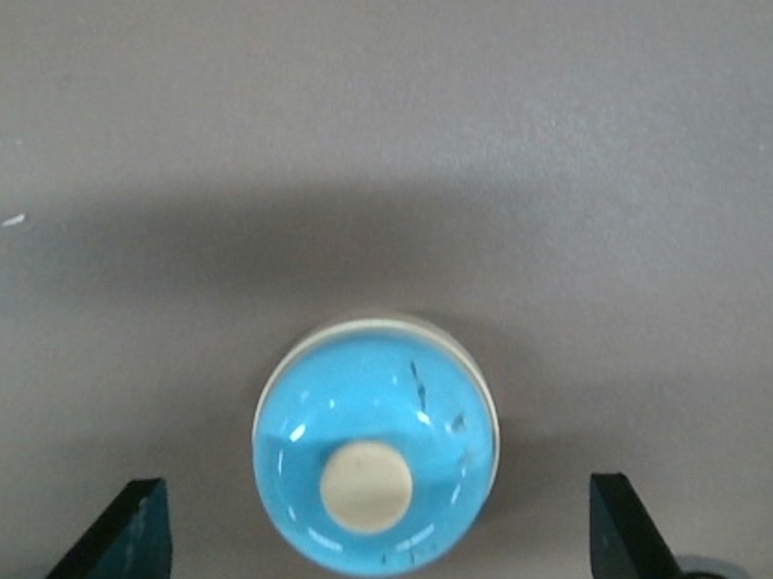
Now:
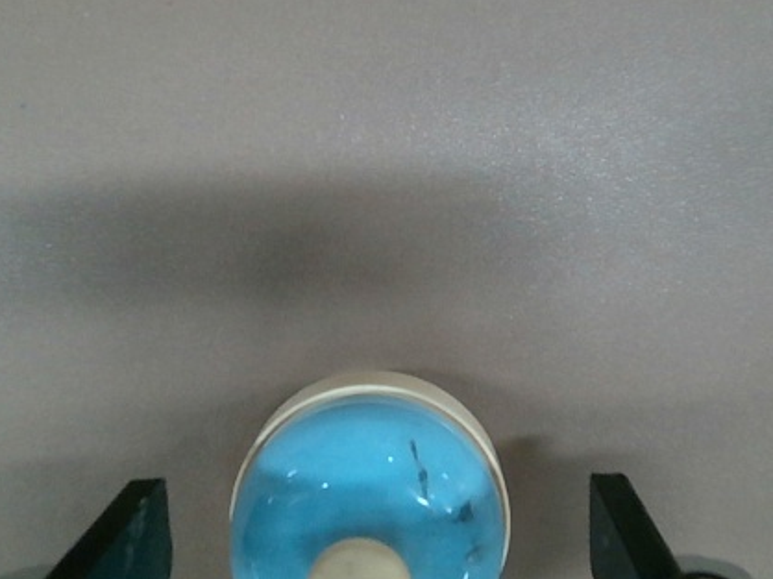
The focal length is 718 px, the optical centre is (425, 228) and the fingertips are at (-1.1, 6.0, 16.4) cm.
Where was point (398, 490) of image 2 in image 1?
[400, 406]
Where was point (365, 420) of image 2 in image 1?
[370, 349]
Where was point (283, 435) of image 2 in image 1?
[297, 365]
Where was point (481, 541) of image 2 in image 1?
[472, 447]
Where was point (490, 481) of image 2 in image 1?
[481, 400]
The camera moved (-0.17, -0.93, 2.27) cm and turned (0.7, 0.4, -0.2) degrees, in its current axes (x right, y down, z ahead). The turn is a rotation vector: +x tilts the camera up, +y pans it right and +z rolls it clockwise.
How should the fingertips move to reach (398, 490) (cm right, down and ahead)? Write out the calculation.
In image 1: (400, 406)
Lens distortion: small
With the camera's turn undone = (400, 406) rotated by (-0.7, -0.4, 0.2) degrees = (394, 415)
Disparity in y = 415 - 490 = -75 px
Pixels from centre = 415 - 228 = 187 px
Depth = (focal length · move down - pixels from centre · move ahead) / disparity = (718 · (-0.93) - 187 · 2.27) / (-75) = (-667.74 - 424.49) / (-75) = -1092.23 / (-75) = 14.6 cm
Right of the camera = (x - centre x) · depth / focal length = (398 - 425) · 14.6 / 718 = -0.5 cm
Down from the camera = (y - centre y) · depth / focal length = (490 - 228) · 14.6 / 718 = 5.3 cm
From the fingertips = (right, down, depth) - fingertips = (-0.5, 5.3, 14.6) - (-1.1, 6.0, 16.4) = (0.6, -0.7, -1.8) cm
Would the fingertips close on that exact spot? yes
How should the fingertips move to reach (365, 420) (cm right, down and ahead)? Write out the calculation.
In image 1: (370, 349)
Lens distortion: small
With the camera's turn undone = (370, 349) rotated by (-0.7, -0.4, 0.2) degrees = (364, 358)
Disparity in y = 358 - 420 = -62 px
Pixels from centre = 358 - 228 = 130 px
Depth = (focal length · move down - pixels from centre · move ahead) / disparity = (718 · (-0.93) - 130 · 2.27) / (-62) = (-667.74 - 295.1) / (-62) = -962.84 / (-62) = 15.5 cm
Right of the camera = (x - centre x) · depth / focal length = (365 - 425) · 15.5 / 718 = -1.3 cm
Down from the camera = (y - centre y) · depth / focal length = (420 - 228) · 15.5 / 718 = 4.1 cm
From the fingertips = (right, down, depth) - fingertips = (-1.3, 4.1, 15.5) - (-1.1, 6.0, 16.4) = (-0.2, -1.9, -0.9) cm
Would the fingertips close on that exact spot? no
